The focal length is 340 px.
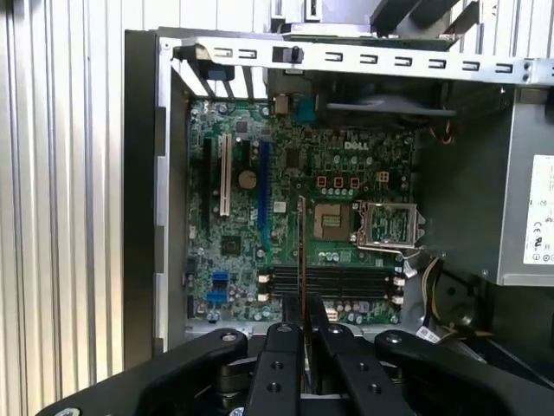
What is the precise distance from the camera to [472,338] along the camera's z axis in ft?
1.149

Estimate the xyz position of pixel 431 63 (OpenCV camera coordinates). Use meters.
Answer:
(0.097, -0.094, 0.214)

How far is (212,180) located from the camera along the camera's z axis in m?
0.368

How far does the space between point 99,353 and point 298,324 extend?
0.372 metres

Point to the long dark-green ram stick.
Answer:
[302, 251]

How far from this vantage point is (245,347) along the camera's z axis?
108 millimetres

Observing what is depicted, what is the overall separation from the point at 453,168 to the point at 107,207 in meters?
0.360

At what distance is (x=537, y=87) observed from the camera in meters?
0.225

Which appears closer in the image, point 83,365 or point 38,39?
point 38,39

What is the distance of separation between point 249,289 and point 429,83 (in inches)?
10.58

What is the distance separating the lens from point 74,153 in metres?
0.375

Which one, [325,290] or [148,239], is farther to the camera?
[325,290]

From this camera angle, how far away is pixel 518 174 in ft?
0.784

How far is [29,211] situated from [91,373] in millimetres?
202

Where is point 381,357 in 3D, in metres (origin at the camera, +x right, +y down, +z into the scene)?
(0.031, 0.044, 0.103)

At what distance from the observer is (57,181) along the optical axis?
14.89 inches

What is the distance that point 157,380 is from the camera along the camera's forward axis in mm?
84

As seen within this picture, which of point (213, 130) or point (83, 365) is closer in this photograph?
point (213, 130)
